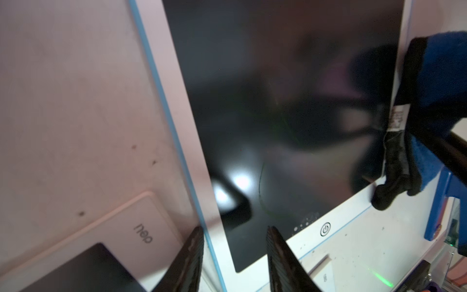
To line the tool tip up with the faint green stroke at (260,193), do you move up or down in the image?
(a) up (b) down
a
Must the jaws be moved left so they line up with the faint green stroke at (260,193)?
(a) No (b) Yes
a
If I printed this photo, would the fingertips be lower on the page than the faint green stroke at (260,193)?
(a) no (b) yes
b
